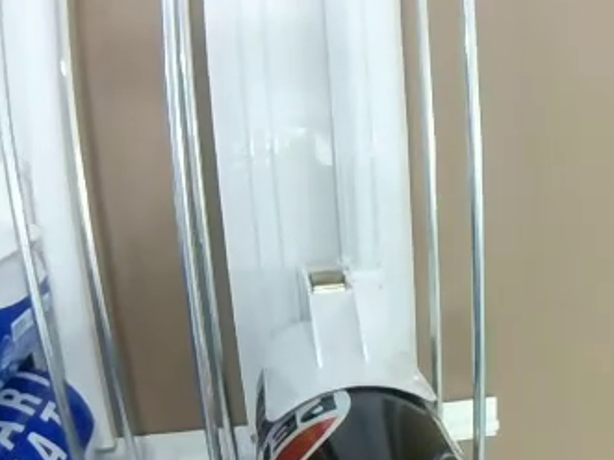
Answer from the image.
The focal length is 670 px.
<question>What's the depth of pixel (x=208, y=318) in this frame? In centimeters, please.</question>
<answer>23.6 centimeters.</answer>
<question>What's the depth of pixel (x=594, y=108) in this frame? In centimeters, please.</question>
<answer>23.8 centimeters.</answer>
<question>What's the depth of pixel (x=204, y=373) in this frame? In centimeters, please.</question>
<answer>23.8 centimeters.</answer>
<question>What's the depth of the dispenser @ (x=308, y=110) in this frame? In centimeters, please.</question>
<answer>22.5 centimeters.</answer>
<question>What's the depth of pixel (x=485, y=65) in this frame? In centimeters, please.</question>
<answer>23.3 centimeters.</answer>
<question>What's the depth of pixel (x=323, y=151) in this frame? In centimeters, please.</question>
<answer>22.7 centimeters.</answer>
